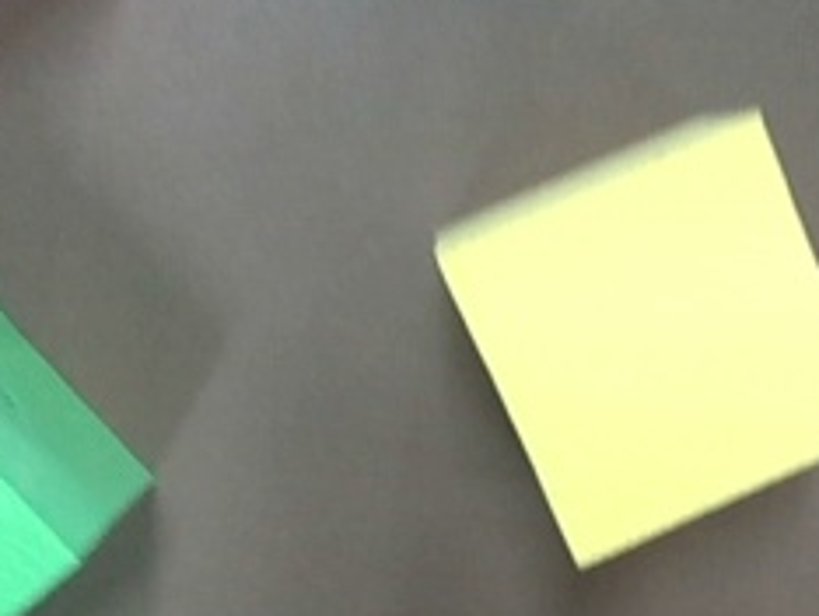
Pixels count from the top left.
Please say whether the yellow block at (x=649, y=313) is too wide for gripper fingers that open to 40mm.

Yes

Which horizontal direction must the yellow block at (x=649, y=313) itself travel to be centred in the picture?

left

